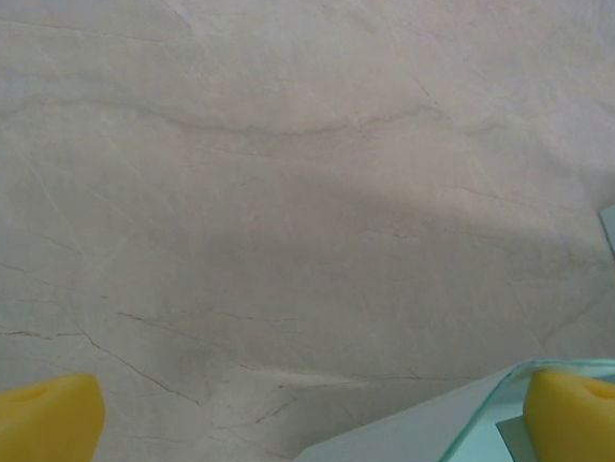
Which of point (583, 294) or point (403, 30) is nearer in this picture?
point (583, 294)

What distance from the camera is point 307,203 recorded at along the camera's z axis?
23.9 cm

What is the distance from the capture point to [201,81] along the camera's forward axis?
0.242 meters

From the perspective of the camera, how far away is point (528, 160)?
30.9 cm

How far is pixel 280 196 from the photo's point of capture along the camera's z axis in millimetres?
235

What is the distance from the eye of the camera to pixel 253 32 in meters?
0.266

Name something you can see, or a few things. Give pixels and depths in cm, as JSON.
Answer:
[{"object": "table", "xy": [294, 225], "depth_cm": 23.2}]

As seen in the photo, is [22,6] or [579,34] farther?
[579,34]

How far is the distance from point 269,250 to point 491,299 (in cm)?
14.1

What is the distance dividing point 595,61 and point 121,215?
0.422 m

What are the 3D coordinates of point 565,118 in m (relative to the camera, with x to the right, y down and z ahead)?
(0.210, -0.091, 0.340)

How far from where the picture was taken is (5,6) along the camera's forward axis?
0.219 meters

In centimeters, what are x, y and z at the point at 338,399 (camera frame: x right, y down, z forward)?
(1.5, 8.4, 20.8)

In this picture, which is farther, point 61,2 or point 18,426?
point 61,2

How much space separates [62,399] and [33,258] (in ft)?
0.427

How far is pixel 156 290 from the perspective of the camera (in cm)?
19.8

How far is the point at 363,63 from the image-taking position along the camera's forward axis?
0.287 meters

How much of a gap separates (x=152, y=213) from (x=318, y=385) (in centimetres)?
11.8
